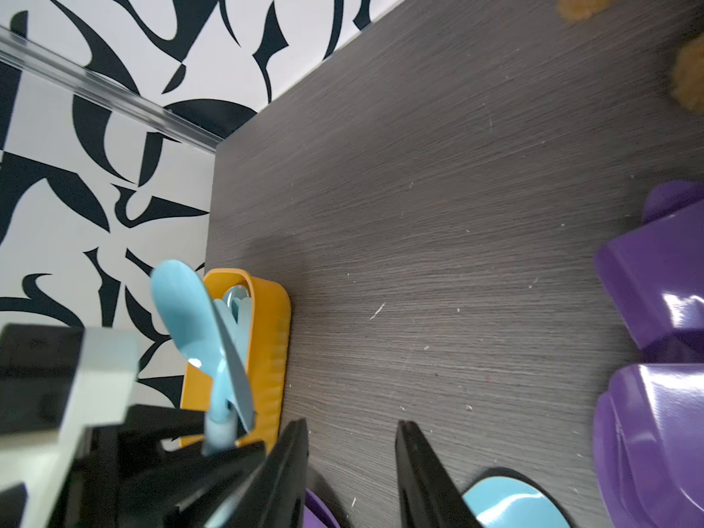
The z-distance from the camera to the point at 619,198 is 7.4 inches.
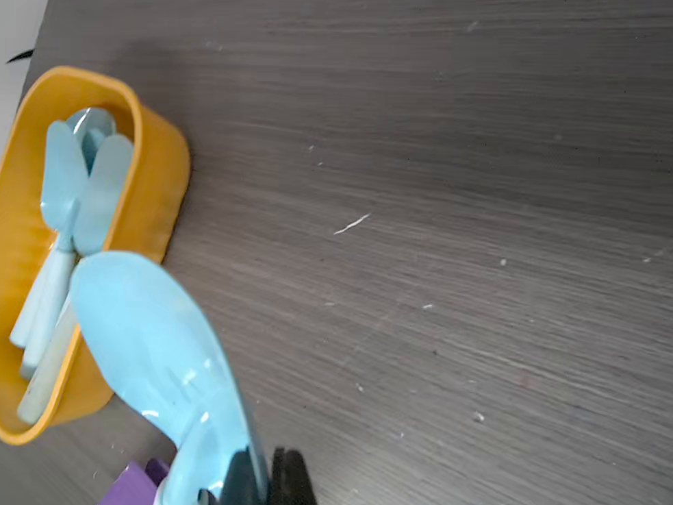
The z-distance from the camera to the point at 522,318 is 9.3 inches.
